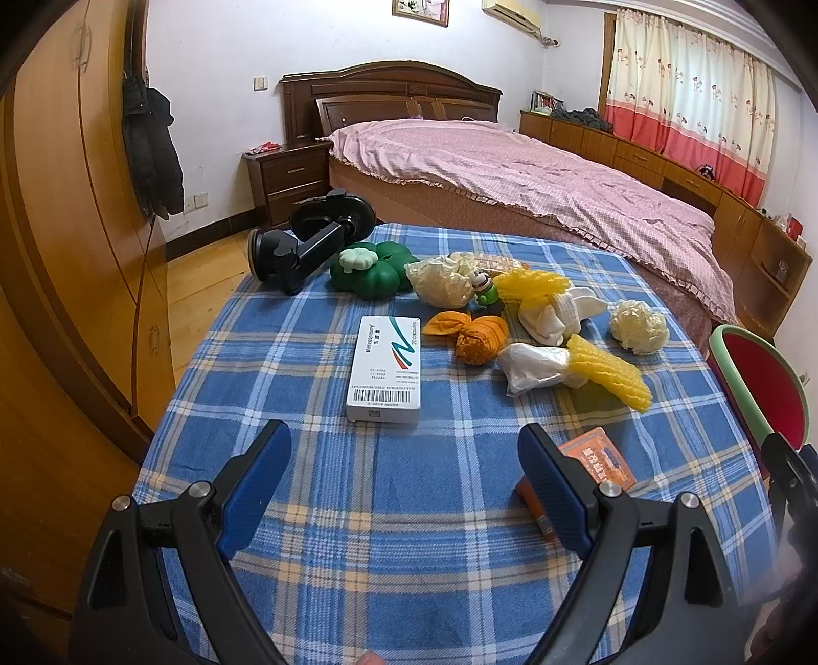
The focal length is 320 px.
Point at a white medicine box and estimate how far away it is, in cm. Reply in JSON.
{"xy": [385, 369], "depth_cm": 22.2}
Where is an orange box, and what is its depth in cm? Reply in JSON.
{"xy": [596, 457], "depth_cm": 14.1}
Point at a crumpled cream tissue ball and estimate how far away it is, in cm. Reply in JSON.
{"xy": [638, 325], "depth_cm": 23.8}
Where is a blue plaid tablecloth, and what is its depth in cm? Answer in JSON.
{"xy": [409, 537], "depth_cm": 15.3}
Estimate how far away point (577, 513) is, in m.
0.064
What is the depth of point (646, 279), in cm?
63.6
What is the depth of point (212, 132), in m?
1.281
